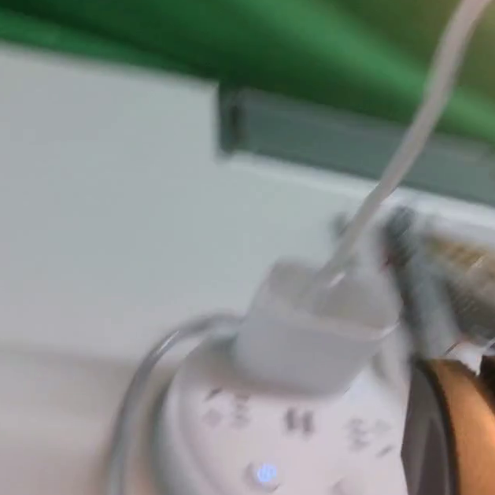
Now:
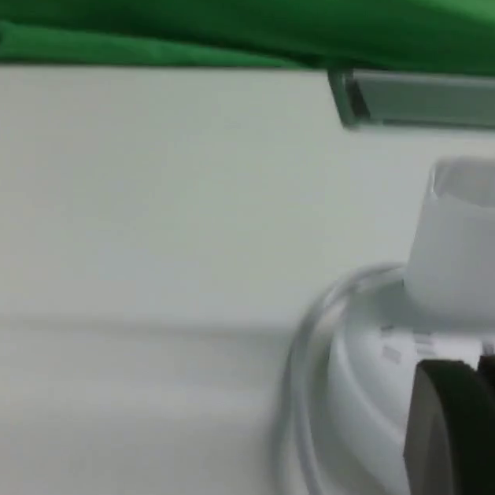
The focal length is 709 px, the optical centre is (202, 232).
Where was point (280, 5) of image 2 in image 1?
[182, 16]
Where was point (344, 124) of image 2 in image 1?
[220, 149]
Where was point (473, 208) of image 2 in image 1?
[294, 312]
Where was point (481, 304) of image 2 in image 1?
[291, 379]
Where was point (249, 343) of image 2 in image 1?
[97, 381]
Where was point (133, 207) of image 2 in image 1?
[11, 222]
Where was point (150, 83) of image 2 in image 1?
[45, 74]
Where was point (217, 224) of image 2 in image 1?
[88, 250]
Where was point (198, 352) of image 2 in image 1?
[51, 388]
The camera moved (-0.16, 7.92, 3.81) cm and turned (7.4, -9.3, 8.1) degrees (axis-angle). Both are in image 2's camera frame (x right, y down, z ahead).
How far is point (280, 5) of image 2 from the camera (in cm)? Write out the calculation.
Same point in image 1: (182, 16)
Lens distortion: small
With the camera's turn undone = (182, 16) rotated by (-7.4, 9.3, -8.1) degrees = (273, 109)
Disparity in y = 109 − 5 = 104 px
Pixels from centre = 109 − 232 = -123 px
Depth = (focal length × move down − pixels from centre × move ahead) / disparity = (709 × 7.92 − (-123) × 3.81) / 104 = (5615.28 − (-468.63)) / 104 = 6083.91 / 104 = 58.5 cm
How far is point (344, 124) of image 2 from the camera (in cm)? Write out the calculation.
Same point in image 1: (220, 149)
Lens distortion: small
With the camera's turn undone = (220, 149) rotated by (-7.4, 9.3, -8.1) degrees = (330, 230)
Disparity in y = 230 − 124 = 106 px
Pixels from centre = 230 − 232 = -2 px
Depth = (focal length × move down − pixels from centre × move ahead) / disparity = (709 × 7.92 − (-2) × 3.81) / 106 = (5615.28 − (-7.62)) / 106 = 5622.9 / 106 = 53.0 cm
